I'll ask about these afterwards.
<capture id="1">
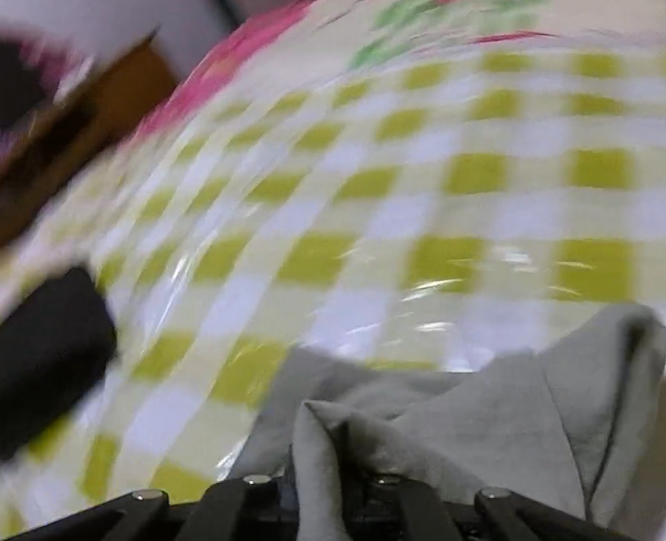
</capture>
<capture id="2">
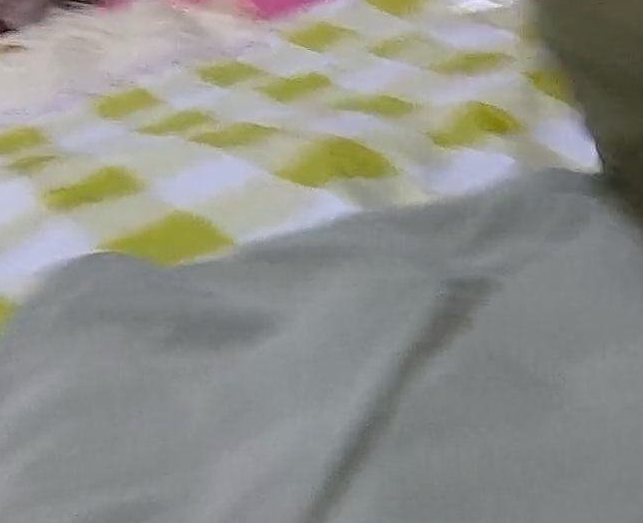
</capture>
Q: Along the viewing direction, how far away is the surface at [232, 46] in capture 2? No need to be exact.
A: 0.79 m
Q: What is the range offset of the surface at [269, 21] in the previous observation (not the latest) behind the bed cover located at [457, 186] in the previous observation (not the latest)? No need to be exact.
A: 0.91 m
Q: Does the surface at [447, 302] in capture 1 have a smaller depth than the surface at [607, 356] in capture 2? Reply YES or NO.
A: NO
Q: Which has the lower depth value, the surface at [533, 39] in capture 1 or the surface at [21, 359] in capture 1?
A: The surface at [21, 359] in capture 1
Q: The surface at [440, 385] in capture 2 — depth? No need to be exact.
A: 0.24 m
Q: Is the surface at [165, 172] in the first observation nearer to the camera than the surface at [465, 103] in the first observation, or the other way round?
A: The surface at [465, 103] in the first observation
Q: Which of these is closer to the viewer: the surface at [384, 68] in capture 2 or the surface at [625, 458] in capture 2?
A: The surface at [625, 458] in capture 2
